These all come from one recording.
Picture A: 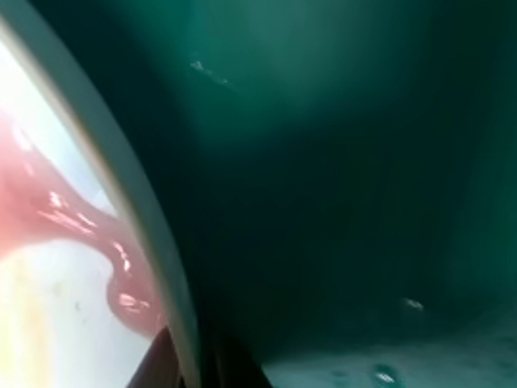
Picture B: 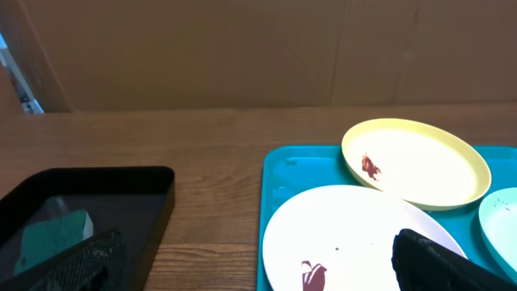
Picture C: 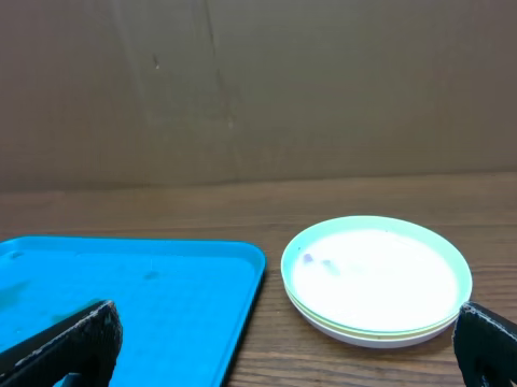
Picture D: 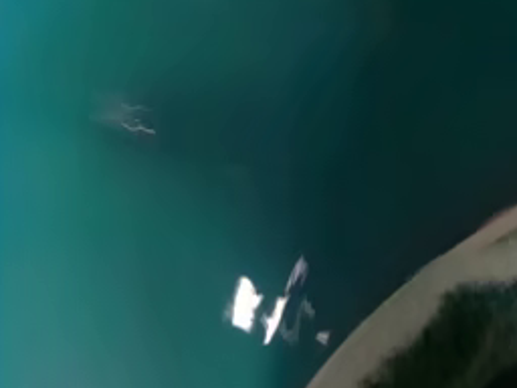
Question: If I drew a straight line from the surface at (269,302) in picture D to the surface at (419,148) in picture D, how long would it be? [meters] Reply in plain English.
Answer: The actual distance between the surface at (269,302) in picture D and the surface at (419,148) in picture D is close to 0.033 m.

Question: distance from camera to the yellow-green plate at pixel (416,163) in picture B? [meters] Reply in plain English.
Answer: The picture puts the yellow-green plate at pixel (416,163) in picture B at a depth of 0.403 m.

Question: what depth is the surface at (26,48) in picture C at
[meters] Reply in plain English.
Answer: The distance from the camera to the surface at (26,48) in picture C is 0.622 m.

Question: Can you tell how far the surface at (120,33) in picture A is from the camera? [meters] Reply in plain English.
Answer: As far as I can tell, the surface at (120,33) in picture A is 0.079 m from the camera.

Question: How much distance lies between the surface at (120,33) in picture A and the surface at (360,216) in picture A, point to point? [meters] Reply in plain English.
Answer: The surface at (120,33) in picture A and the surface at (360,216) in picture A are 0.040 m apart.

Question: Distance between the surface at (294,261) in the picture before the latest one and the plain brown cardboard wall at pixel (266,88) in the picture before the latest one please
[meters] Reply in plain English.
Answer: Going straight from the surface at (294,261) in the picture before the latest one to the plain brown cardboard wall at pixel (266,88) in the picture before the latest one covers 0.314 m.

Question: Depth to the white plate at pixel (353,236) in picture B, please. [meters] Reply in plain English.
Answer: The distance between the lens and the white plate at pixel (353,236) in picture B is 0.295 m.

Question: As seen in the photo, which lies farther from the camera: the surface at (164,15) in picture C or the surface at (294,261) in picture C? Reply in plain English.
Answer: From the camera's viewpoint, the farther of the surface at (164,15) in picture C and the surface at (294,261) in picture C is the surface at (164,15) in picture C.

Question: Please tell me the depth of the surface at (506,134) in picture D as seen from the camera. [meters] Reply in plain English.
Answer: Looking through the camera, the surface at (506,134) in picture D is about 0.080 m away.

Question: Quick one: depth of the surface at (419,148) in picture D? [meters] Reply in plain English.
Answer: From the lens, the surface at (419,148) in picture D is about 0.084 m away.

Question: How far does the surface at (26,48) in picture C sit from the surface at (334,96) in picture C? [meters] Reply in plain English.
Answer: The segment joining the surface at (334,96) in picture C and the surface at (26,48) in picture C has a length of 0.529 m.

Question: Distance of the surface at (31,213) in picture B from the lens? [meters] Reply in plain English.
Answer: The distance from the camera to the surface at (31,213) in picture B comes out to 0.339 m.

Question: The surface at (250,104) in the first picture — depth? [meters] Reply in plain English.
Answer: The picture puts the surface at (250,104) in the first picture at a depth of 0.081 m.

